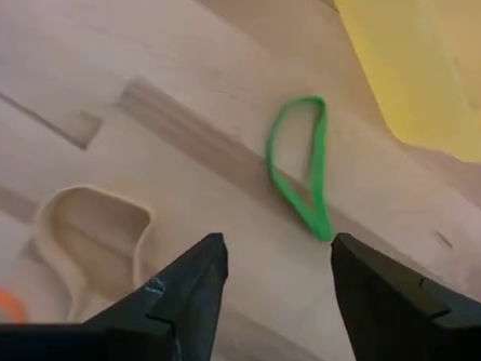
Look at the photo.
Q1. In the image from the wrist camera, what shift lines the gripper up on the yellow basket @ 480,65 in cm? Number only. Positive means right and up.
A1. (11.0, 5.3)

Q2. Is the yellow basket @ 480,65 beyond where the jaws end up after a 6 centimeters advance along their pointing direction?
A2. yes

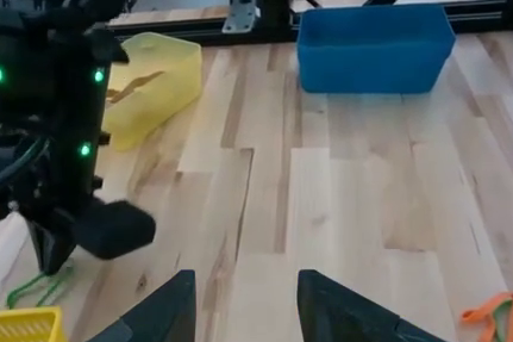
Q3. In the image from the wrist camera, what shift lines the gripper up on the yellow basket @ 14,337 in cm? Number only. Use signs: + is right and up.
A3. (-16.4, -13.3)

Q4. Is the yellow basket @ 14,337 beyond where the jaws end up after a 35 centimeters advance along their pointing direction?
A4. no

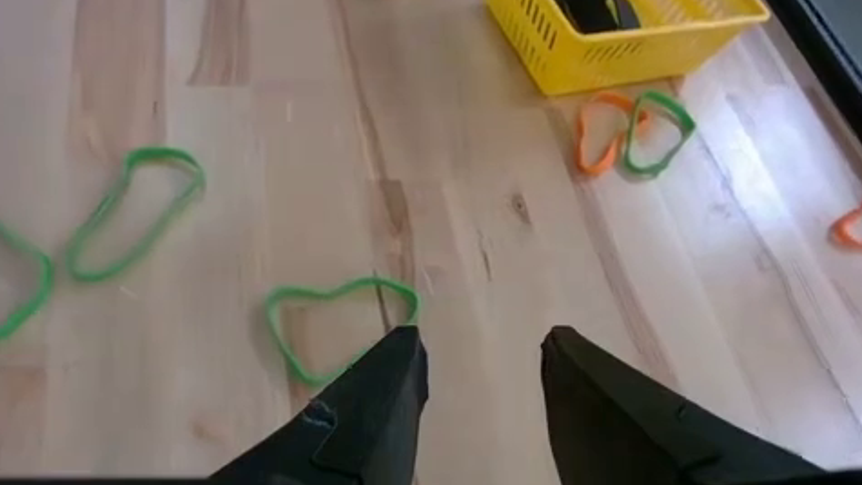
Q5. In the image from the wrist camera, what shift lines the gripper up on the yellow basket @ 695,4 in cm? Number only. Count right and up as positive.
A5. (16.3, 7.4)

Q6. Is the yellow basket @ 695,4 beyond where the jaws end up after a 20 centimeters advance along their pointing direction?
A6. yes

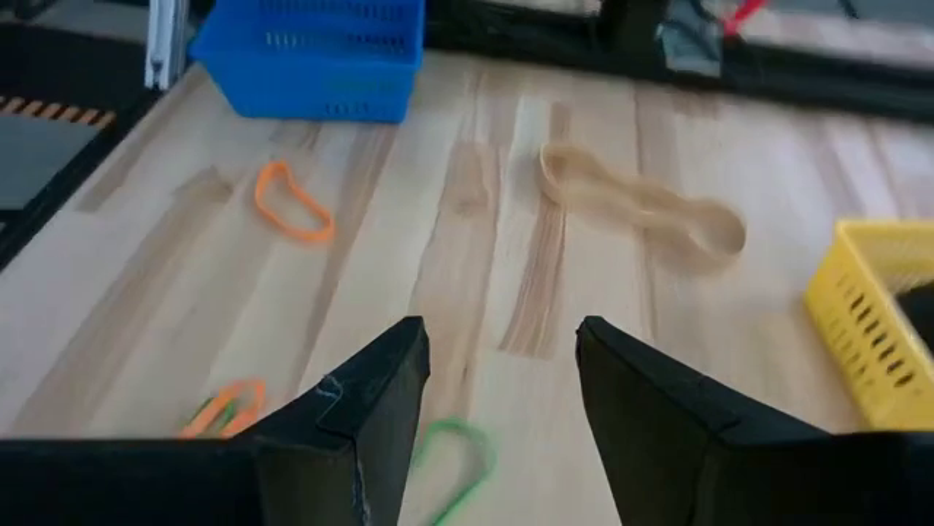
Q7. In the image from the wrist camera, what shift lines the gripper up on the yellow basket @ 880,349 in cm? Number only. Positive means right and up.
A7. (19.6, -6.9)

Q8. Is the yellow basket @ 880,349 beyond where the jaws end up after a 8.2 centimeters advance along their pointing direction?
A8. yes

